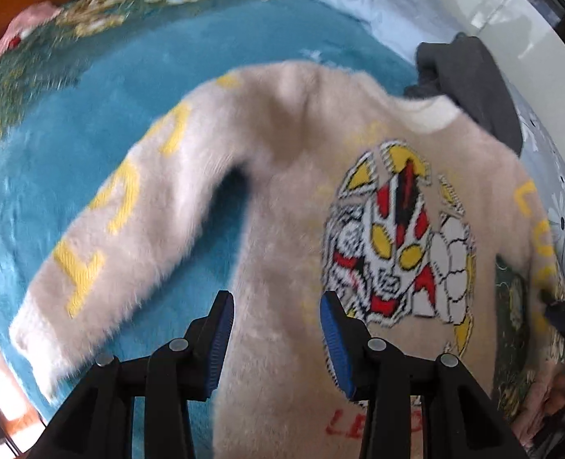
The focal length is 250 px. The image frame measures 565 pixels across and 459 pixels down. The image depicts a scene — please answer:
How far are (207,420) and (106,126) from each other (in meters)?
0.273

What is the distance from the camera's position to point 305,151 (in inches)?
7.80

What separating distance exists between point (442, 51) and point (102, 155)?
42.6 centimetres

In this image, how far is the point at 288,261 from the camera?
16.9 centimetres

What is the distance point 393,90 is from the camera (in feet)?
1.000

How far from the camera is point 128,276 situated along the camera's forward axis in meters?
0.147

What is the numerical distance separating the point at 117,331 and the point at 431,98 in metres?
0.419

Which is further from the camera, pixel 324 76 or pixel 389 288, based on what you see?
pixel 324 76

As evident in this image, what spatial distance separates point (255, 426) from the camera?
0.123 metres

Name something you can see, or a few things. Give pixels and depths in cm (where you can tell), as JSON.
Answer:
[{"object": "teal blanket", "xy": [70, 135], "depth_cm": 17.6}, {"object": "dark garment", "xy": [469, 78]}, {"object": "fluffy cream sweater", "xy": [284, 205], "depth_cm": 18.0}]

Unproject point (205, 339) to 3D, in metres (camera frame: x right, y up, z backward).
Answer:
(-0.027, -0.038, -0.079)

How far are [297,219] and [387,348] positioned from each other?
0.390 ft

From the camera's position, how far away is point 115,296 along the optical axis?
5.58 inches

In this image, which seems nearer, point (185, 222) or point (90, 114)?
point (185, 222)

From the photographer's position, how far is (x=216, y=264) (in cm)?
17.6

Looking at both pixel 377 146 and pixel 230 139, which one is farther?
pixel 377 146

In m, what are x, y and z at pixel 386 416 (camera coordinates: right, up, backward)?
(0.027, -0.047, -0.046)

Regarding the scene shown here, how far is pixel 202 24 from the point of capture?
27.1cm
